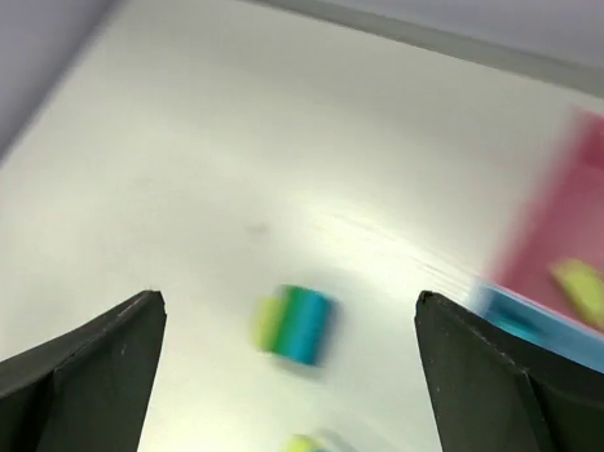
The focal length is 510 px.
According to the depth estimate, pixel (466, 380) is 10.6 centimeters from the camera.
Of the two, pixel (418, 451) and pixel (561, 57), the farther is pixel (561, 57).
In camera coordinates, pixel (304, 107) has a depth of 56.8 centimeters.
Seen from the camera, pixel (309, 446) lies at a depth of 40.1 centimeters.
